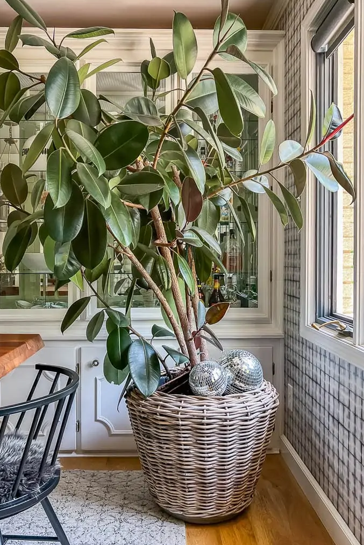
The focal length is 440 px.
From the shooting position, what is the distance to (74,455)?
7.83ft

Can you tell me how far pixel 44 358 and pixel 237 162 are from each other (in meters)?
1.50

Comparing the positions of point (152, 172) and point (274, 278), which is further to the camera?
point (274, 278)

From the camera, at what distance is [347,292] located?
189 centimetres

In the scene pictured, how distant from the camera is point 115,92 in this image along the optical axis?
2415 millimetres

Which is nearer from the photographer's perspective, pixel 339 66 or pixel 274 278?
pixel 339 66

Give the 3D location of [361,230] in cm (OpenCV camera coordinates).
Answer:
(60, -14, 150)

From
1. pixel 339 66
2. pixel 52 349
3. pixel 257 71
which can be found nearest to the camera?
pixel 257 71

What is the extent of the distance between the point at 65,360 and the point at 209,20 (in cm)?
208

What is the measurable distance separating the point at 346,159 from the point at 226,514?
150 centimetres

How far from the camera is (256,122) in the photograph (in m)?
2.43

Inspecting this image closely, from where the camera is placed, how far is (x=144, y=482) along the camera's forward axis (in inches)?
81.4

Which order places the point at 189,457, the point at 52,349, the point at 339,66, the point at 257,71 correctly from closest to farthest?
the point at 257,71
the point at 189,457
the point at 339,66
the point at 52,349

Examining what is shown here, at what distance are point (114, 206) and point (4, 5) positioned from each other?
5.86ft

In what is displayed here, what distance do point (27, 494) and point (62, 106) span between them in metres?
1.03

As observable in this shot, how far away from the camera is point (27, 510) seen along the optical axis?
1866mm

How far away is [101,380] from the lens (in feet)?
7.76

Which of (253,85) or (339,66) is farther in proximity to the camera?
(253,85)

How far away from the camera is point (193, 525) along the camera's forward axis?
1733mm

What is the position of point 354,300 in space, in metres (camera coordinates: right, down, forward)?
(0.59, 0.10, 1.54)

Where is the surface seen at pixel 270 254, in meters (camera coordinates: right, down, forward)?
(0.47, -0.10, 2.40)

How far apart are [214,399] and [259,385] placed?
239 millimetres

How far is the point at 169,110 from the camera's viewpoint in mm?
2375
